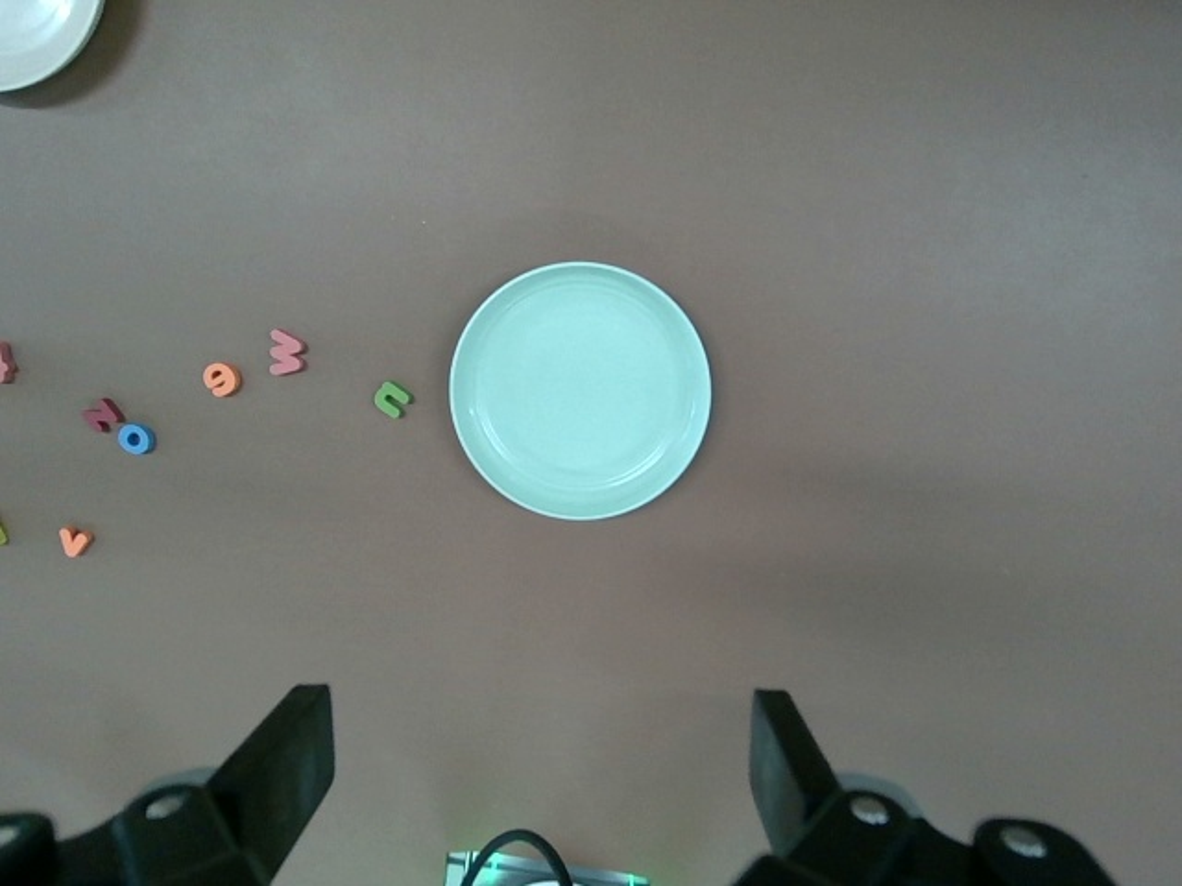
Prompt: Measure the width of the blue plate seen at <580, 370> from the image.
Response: Width-wise, the blue plate seen at <580, 370> comes in at 197 mm.

